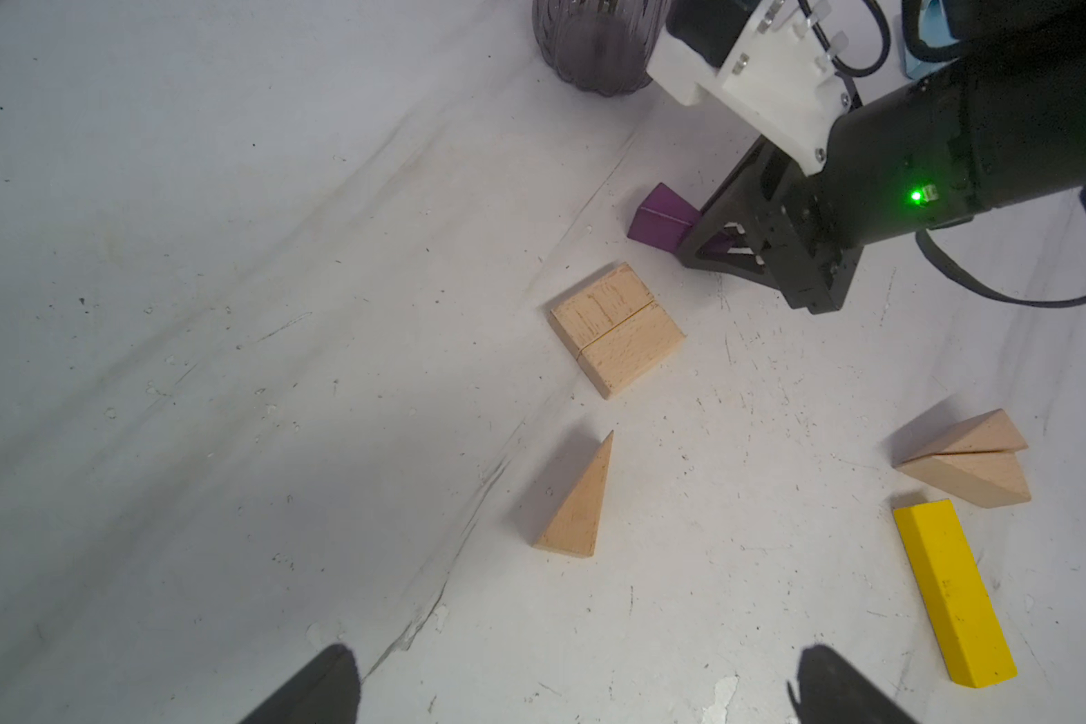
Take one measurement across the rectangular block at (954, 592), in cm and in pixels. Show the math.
True span ≈ 3.4 cm
Edges: (925, 604), (983, 582)
Span in the image = sqrt((983 - 925)^2 + (604 - 582)^2) = 62 px
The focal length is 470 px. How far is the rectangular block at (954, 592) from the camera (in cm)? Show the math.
Distance = focal length * true span / span in the image = 470 * 3.4 / 62 = 25.8 cm
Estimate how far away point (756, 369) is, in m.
0.291
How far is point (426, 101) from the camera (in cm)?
30.6
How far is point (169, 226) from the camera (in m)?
0.249
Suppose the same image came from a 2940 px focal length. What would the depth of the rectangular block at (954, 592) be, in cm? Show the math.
Distance = focal length * true span / span in the image = 2940 * 3.4 / 62 = 161.2 cm
